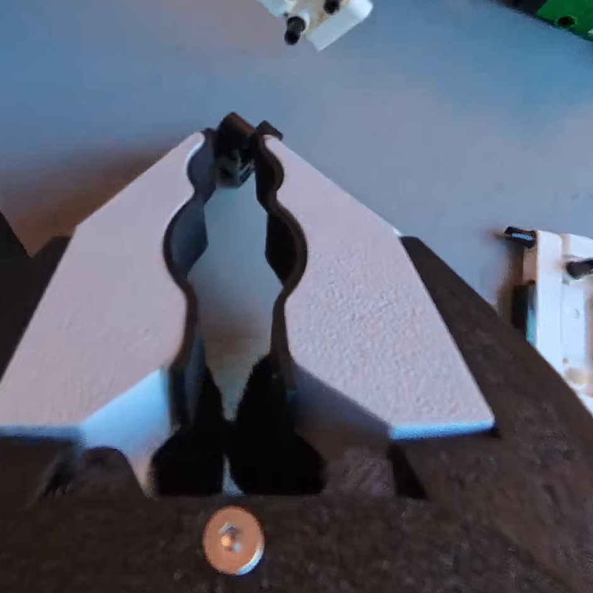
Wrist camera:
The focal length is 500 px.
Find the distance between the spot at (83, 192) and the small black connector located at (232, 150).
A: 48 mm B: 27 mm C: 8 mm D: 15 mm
A
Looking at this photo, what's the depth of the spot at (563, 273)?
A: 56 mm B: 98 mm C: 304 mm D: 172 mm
D
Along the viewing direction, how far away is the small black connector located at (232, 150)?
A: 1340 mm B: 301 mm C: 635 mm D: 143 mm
D
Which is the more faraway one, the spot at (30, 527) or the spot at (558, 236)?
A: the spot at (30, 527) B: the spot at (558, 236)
B
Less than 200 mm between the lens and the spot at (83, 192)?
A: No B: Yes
B
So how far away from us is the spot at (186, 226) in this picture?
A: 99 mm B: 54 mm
A
